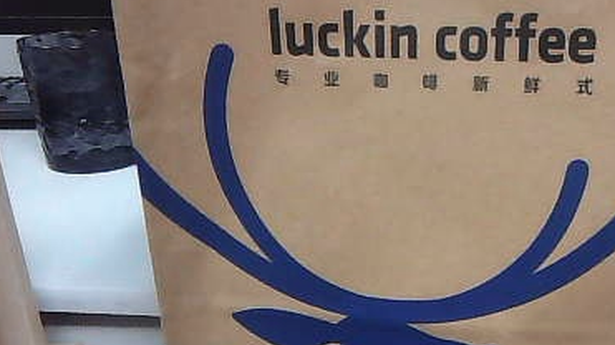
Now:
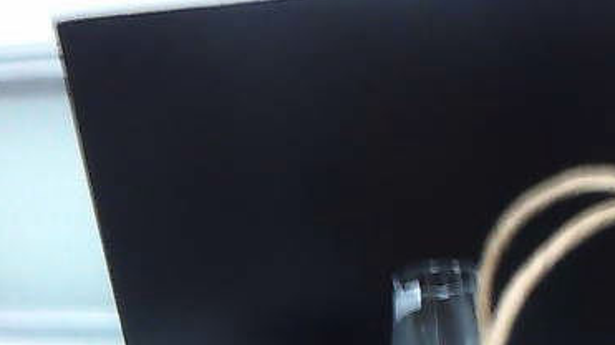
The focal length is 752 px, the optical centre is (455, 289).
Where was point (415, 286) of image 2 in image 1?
out of view
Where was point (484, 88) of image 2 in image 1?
out of view
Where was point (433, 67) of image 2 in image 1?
out of view
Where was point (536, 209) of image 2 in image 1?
out of view
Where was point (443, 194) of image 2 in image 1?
out of view
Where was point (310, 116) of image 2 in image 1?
out of view
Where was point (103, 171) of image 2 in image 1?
out of view
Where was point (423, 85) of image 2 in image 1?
out of view
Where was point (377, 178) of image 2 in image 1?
out of view
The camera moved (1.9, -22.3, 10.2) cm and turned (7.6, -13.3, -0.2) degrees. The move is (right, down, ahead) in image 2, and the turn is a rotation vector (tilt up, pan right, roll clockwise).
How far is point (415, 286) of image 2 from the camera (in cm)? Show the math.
Same point in image 1: out of view, so can't triangulate
Estimated depth: about 50.3 cm
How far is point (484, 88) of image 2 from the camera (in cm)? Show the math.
Same point in image 1: out of view, so can't triangulate
Estimated depth: about 55.1 cm
